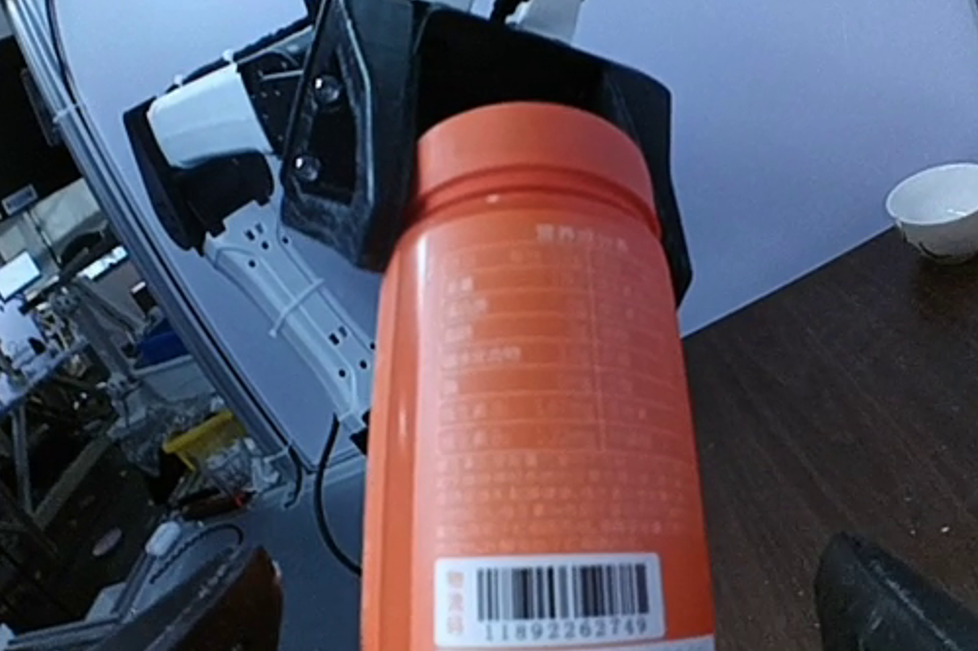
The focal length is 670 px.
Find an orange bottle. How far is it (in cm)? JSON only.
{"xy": [537, 563], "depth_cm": 7.1}
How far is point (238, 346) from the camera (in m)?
0.720
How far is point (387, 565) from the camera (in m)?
0.077
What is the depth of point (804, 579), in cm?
35.7
